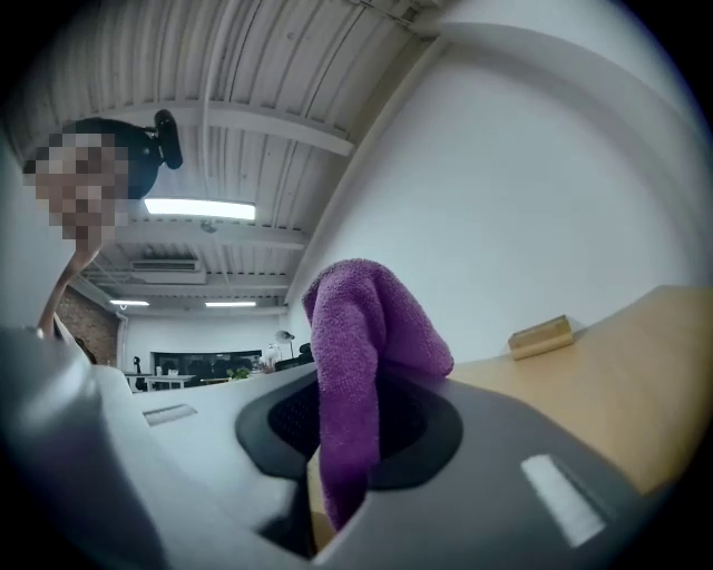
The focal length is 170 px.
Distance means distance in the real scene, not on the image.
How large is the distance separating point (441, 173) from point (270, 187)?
6.180ft

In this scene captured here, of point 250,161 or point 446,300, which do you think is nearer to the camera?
point 446,300

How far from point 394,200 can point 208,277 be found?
3.809 meters

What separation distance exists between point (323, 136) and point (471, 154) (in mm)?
1184

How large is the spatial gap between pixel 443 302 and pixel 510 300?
342mm

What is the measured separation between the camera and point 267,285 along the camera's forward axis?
358.5 centimetres

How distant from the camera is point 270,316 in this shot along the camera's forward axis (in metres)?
3.885

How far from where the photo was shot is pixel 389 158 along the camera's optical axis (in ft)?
3.794

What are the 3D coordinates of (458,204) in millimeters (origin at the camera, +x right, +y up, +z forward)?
(546, 384, 756)

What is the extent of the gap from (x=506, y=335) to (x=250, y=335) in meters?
4.387

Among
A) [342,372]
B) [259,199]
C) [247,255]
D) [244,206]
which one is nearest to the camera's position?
[342,372]

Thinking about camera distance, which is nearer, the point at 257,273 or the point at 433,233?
the point at 433,233

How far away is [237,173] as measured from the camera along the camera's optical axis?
1.496 metres

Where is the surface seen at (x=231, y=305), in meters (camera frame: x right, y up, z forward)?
(-2.872, -0.647, 3.476)

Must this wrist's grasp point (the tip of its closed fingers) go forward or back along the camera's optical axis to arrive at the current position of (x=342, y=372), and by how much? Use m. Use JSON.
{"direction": "back", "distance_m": 0.040}

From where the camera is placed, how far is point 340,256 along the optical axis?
184.7 cm

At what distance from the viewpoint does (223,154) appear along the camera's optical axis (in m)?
1.243

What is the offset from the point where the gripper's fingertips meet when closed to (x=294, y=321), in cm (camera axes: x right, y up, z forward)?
(-127.5, -89.1, 344.9)

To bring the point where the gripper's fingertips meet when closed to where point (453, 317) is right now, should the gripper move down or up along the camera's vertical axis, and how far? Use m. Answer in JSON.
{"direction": "down", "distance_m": 0.155}

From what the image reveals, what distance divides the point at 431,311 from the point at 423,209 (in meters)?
0.608

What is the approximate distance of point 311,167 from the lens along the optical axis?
5.639 ft

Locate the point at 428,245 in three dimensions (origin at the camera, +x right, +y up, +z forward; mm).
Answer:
(441, 193, 938)

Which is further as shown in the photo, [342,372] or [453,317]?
[453,317]

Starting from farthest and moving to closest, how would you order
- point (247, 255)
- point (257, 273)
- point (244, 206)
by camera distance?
point (257, 273) > point (247, 255) > point (244, 206)

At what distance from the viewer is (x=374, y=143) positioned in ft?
4.118

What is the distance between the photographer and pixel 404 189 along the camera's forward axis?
1059 millimetres

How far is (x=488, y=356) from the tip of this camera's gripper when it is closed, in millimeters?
880
